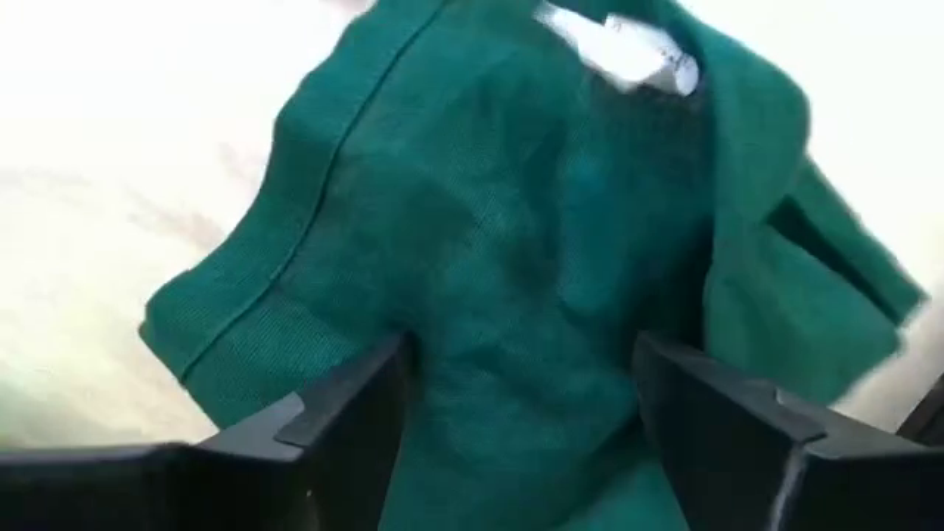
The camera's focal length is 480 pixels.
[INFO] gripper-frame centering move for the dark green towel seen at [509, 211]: 0.004 m left and 0.029 m up.
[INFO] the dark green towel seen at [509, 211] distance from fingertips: 0.032 m.
